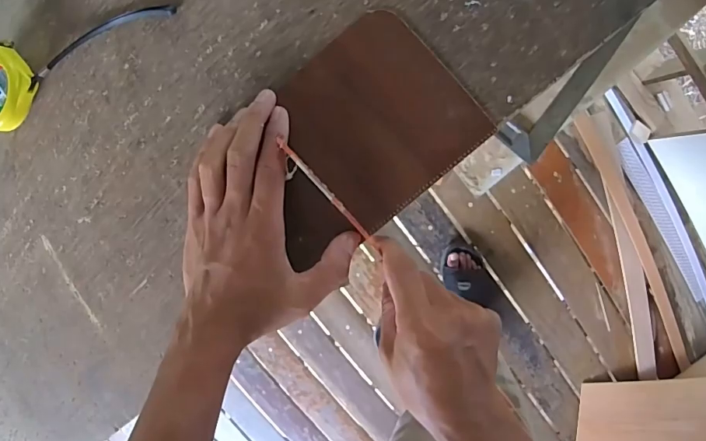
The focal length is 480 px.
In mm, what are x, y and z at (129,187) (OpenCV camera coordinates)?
(-175, -25, 345)

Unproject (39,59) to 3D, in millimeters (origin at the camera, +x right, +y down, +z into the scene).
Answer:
(-285, -146, 347)

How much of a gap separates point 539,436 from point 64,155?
1.263 meters

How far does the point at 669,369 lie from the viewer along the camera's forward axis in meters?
1.060

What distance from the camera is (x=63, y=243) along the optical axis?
36.3 cm

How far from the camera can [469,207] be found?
43.54 inches

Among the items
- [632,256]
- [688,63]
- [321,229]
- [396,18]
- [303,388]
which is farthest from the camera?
[303,388]

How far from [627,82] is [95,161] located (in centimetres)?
111.2

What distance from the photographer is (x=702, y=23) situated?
332.3 centimetres

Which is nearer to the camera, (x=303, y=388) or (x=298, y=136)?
(x=298, y=136)

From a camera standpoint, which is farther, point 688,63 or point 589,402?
point 589,402

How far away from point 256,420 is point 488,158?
1079 millimetres

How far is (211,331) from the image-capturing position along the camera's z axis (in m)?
0.294

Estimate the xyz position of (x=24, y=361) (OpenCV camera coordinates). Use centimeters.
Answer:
(-34.2, 14.6, 39.5)

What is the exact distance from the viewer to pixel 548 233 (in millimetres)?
1093

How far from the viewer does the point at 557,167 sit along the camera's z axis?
106.4cm

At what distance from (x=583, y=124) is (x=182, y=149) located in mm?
1002

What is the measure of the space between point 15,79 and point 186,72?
0.544 feet

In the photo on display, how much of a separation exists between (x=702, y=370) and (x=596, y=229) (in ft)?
1.818

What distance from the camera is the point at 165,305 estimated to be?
35.4 cm

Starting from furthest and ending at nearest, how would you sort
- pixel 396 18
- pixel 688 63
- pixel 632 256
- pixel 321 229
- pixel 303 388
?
pixel 303 388
pixel 632 256
pixel 688 63
pixel 321 229
pixel 396 18

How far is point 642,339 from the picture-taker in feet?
3.505

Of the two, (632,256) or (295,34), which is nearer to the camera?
(295,34)
